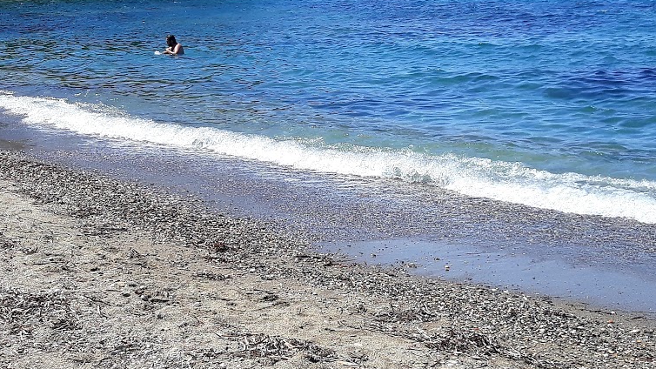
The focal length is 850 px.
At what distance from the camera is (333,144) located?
1405cm

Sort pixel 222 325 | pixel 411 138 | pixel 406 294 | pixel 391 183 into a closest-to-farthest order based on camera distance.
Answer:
pixel 222 325
pixel 406 294
pixel 391 183
pixel 411 138

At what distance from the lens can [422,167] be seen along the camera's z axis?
12.3 metres

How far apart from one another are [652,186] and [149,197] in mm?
6435

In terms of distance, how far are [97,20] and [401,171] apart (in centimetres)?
3317

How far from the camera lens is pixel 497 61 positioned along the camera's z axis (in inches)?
989

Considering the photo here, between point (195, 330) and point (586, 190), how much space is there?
6429mm

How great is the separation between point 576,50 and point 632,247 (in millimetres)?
19183

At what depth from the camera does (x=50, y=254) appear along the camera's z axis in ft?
26.1

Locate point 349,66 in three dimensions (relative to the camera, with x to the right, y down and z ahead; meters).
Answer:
(0.62, -3.50, 25.08)

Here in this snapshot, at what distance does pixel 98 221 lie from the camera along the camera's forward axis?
9.38m

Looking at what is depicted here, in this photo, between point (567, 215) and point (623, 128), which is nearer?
point (567, 215)

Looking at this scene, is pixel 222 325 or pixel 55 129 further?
pixel 55 129

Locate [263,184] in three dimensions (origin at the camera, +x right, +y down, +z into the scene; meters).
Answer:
(-0.89, 0.00, 11.72)

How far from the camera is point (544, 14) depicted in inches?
1707

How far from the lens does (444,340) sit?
6404 mm

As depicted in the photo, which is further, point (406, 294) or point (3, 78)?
point (3, 78)

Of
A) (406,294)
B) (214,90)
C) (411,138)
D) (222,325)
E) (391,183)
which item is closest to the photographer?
(222,325)

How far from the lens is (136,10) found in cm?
4808

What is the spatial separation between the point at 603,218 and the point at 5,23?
36646 millimetres

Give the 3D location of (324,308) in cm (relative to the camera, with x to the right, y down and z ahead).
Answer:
(-4, 99, 704)

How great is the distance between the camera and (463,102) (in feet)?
60.3

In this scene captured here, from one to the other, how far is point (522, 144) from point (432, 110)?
379 centimetres
